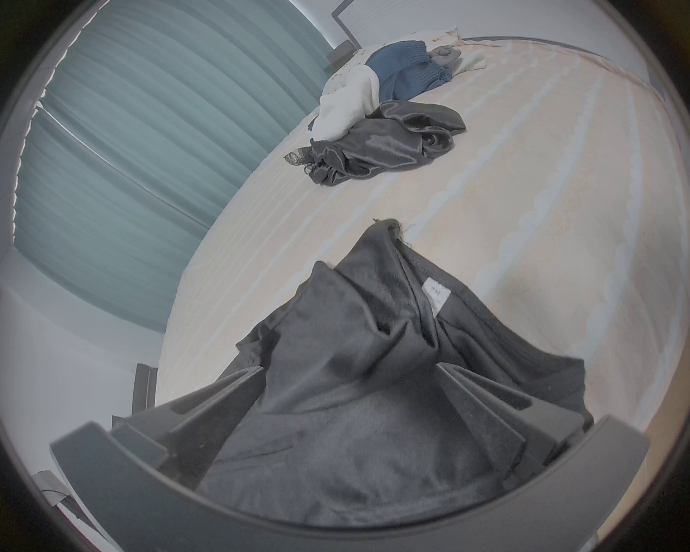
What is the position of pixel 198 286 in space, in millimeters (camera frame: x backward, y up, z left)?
(-562, -38, 523)

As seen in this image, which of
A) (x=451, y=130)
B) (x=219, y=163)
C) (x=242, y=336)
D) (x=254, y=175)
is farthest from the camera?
(x=219, y=163)

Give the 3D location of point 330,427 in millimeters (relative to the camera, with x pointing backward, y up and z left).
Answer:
(-122, -119, 11)

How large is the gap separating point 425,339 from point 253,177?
3.419 ft

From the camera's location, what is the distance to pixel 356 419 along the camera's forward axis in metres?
0.113

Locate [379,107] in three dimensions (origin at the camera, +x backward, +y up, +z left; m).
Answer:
(-0.208, 0.241, -0.050)

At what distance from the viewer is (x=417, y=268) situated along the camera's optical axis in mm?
140

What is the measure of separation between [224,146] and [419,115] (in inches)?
59.34

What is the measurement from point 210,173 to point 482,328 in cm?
170.1

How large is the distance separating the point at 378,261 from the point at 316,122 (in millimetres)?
293

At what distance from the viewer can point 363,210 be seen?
0.688 feet

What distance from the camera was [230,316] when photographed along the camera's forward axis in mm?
303

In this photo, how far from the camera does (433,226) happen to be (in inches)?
5.86

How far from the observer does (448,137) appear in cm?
16.5

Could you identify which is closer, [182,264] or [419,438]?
[419,438]

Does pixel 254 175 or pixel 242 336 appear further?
pixel 254 175

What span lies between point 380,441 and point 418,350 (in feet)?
0.224

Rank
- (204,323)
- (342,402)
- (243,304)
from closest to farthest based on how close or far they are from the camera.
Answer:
(342,402) < (243,304) < (204,323)

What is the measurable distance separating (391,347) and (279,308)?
5.82 inches

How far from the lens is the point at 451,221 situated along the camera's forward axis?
14.1 cm

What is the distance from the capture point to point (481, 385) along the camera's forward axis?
0.061 metres

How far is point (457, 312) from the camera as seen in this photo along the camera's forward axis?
0.359 feet
